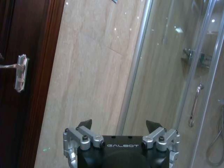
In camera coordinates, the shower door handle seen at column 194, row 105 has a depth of 487 millimeters.
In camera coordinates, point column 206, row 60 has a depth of 491 millimeters.
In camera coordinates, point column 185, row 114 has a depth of 514 millimeters.
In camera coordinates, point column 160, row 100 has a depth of 618 millimeters.
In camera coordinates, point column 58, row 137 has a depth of 596 millimeters.
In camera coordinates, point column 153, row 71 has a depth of 681 millimeters.
